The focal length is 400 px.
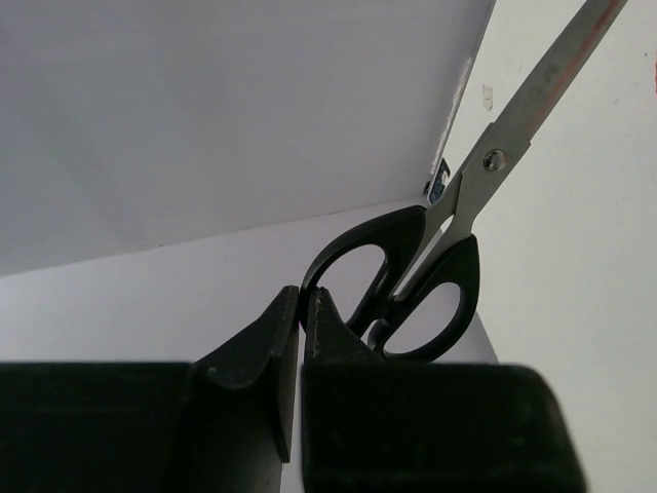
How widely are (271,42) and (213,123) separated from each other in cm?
13.8

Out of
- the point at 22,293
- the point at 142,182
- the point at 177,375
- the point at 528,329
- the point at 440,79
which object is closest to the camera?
the point at 177,375

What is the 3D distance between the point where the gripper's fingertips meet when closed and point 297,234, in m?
0.61

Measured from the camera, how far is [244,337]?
0.10 m

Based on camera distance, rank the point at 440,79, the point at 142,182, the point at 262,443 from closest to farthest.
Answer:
1. the point at 262,443
2. the point at 440,79
3. the point at 142,182

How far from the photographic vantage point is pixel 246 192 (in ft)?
2.22

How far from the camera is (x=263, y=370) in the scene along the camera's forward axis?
0.07m

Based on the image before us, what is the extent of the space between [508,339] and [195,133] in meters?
0.52

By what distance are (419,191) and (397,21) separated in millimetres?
361

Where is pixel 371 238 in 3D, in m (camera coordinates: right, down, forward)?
(0.017, -0.004, 0.134)

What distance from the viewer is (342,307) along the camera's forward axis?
2.259 ft

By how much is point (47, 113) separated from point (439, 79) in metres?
0.50

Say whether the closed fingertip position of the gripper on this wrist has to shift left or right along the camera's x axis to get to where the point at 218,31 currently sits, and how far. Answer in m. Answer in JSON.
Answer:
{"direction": "left", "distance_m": 0.106}

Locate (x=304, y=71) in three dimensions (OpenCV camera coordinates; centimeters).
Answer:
(-2.0, -22.3, 50.1)

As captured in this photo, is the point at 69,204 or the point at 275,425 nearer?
the point at 275,425

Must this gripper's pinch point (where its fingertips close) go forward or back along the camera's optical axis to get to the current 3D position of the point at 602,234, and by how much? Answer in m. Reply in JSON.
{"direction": "forward", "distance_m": 0.208}

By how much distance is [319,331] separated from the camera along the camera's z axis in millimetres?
99

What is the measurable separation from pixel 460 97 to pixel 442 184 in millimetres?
147

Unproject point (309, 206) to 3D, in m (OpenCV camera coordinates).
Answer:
(-0.021, -0.080, 0.748)

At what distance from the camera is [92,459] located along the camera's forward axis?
3.0 cm

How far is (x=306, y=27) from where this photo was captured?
0.45 m

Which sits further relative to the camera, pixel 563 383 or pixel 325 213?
pixel 325 213

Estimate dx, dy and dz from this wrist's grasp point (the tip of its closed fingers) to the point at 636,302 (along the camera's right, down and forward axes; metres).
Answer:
(0.271, 0.027, 0.185)

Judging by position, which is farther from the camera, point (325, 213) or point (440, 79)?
point (325, 213)

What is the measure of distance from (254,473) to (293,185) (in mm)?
634

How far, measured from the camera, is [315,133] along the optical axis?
595 mm

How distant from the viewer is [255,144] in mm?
588
